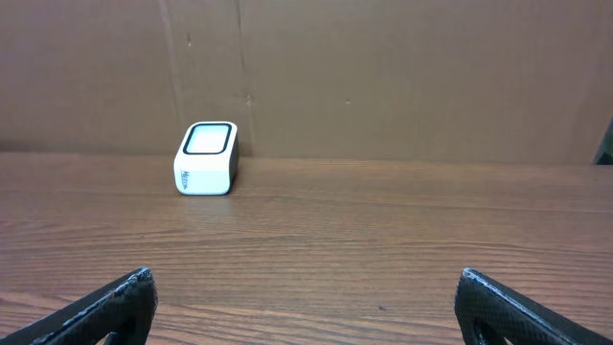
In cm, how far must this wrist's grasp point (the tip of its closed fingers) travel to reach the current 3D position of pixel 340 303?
23.9

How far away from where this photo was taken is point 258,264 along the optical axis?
36.2 cm

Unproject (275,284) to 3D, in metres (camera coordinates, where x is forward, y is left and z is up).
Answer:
(0.335, 0.031, -0.122)

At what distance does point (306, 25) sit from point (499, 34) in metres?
0.32

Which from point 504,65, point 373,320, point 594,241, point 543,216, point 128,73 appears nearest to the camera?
point 373,320

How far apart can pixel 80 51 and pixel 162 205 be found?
373 millimetres

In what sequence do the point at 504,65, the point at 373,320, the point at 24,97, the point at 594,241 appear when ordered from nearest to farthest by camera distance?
1. the point at 373,320
2. the point at 594,241
3. the point at 504,65
4. the point at 24,97

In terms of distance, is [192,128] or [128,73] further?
[128,73]

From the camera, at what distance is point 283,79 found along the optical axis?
582 mm

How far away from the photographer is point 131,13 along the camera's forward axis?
55.8 cm

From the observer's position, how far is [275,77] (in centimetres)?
58.1

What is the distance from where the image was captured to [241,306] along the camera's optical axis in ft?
1.02

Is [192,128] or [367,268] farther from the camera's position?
[192,128]

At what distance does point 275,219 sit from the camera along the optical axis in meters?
0.44

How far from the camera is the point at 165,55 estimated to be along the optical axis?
58.3cm

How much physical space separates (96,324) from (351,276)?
0.994 feet

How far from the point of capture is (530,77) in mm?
536

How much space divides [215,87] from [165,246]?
1.084ft

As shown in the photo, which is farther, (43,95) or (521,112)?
(43,95)

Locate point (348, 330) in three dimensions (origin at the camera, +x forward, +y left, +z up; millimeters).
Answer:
(283, -41, -145)

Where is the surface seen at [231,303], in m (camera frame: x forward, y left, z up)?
(0.313, 0.073, -0.133)

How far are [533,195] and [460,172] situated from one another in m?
0.12

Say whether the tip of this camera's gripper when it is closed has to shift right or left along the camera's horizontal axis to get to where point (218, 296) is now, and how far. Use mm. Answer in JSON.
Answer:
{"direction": "left", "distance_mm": 88}

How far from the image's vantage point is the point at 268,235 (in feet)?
1.35

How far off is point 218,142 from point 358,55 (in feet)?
0.95

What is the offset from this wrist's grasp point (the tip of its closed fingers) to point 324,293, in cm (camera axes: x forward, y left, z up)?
(22.7, -2.1, -9.2)

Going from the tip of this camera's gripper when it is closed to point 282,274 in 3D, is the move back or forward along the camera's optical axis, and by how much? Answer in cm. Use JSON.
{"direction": "forward", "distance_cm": 25.3}
